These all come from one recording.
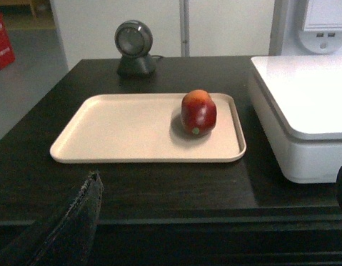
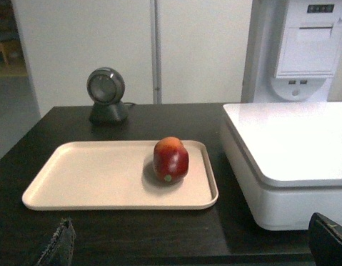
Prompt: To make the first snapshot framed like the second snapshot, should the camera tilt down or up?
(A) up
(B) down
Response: (A)

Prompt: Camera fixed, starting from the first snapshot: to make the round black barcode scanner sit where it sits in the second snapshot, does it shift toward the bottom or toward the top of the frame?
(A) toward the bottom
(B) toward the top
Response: (A)

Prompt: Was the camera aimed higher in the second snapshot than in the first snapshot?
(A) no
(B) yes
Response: (B)

